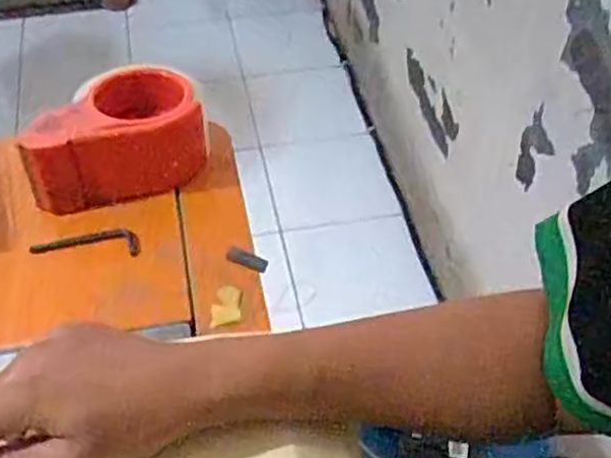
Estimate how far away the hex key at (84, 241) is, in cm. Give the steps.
Opposite edges: (29, 247), (140, 249)
Actual span ≈ 8.1 cm
Span in the image = √((140 − 29)² + (249 − 247)²) = 111 px
Focal length ≈ 740 px
Depth = focal length × actual span / span in the image = 740 × 8.1 / 111 = 54.0 cm
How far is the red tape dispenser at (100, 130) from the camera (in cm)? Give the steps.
Opposite edges: (21, 160), (205, 117)
Actual span ≈ 14.5 cm
Span in the image = √((205 − 21)² + (160 − 117)²) = 189 px
Depth = focal length × actual span / span in the image = 740 × 14.5 / 189 = 56.8 cm
